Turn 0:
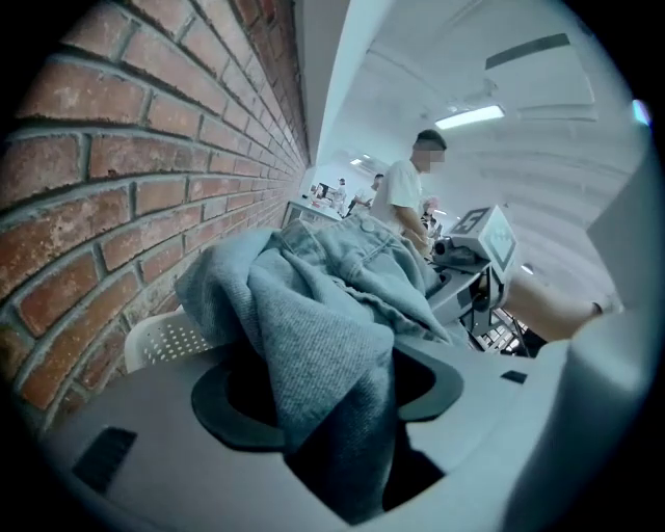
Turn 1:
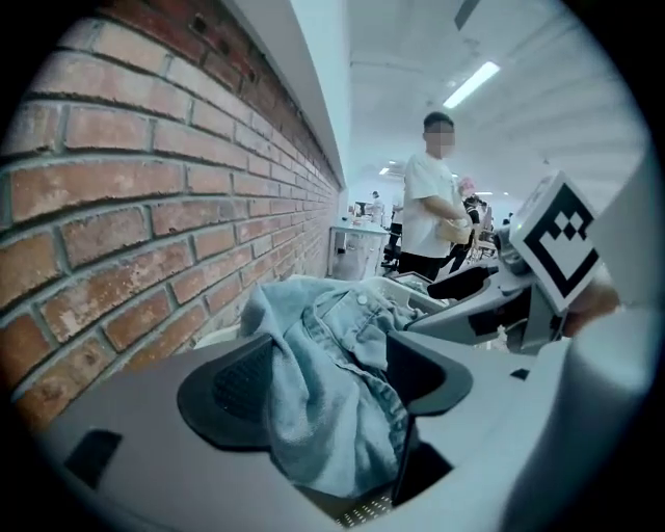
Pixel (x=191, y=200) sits 19.8 cm from the camera.
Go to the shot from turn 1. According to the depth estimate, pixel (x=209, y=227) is 24.9 cm from the camera.
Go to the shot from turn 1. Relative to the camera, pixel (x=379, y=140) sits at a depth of 251.8 cm.
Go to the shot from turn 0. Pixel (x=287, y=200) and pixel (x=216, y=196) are 150.5 cm apart.
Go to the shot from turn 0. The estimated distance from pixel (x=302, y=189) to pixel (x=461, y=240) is 314.3 cm.
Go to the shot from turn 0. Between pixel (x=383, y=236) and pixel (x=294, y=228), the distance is 7.6 cm.
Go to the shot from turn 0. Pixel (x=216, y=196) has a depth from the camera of 32.5 cm.
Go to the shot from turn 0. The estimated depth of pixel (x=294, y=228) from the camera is 12.2 cm.
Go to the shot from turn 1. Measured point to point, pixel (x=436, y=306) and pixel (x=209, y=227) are 45.5 cm apart.
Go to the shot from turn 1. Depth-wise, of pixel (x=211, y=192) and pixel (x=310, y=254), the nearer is pixel (x=211, y=192).
